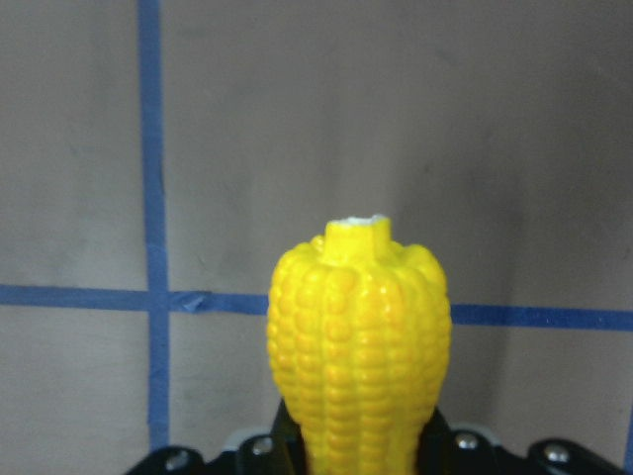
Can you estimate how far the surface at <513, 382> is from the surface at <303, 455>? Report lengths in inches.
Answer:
5.7 inches
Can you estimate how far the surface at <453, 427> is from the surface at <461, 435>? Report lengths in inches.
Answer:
0.2 inches
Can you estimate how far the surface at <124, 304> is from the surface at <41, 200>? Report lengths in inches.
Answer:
2.4 inches
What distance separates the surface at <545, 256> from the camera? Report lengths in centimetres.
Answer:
21.2 centimetres
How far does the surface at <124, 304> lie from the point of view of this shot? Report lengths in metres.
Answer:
0.219 metres
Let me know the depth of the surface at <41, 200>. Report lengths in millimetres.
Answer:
212 millimetres
